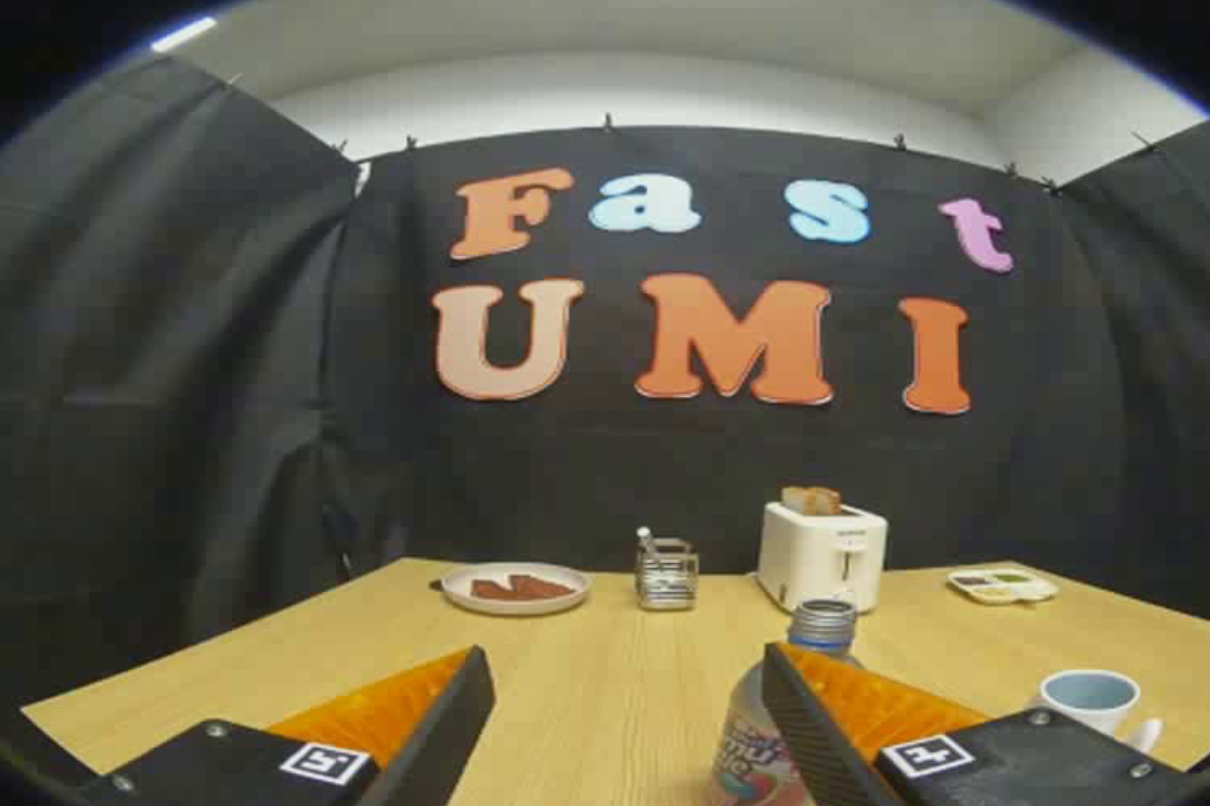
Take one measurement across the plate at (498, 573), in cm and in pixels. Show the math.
Actual span ≈ 20.3 cm
Edges: (441, 589), (587, 589)
Apparent span = 587 - 441 = 146 px
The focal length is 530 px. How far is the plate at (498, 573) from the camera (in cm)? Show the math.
Distance = focal length · actual span / apparent span = 530 · 20.3 / 146 = 73.7 cm
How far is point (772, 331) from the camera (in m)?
0.82
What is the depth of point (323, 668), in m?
0.42
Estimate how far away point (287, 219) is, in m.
0.77
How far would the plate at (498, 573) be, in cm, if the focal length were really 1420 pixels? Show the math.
Distance = focal length · actual span / apparent span = 1420 · 20.3 / 146 = 197.4 cm
